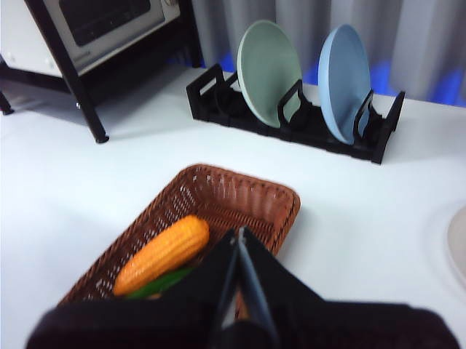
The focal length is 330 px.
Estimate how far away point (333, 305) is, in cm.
5.8
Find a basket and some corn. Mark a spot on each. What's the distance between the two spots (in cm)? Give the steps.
Basket: pixel (233, 200), depth ≈ 50.2 cm
Corn: pixel (162, 253), depth ≈ 40.9 cm
Gap across the image ≈ 10.5 cm
Depth gap = 50.2 - 40.9 = 9.3 cm
Distance = sqrt(gap across the image^2 + depth gap^2) = sqrt(10.5^2 + 9.3^2) = 14.0 cm
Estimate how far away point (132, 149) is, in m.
0.68
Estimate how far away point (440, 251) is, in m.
0.43
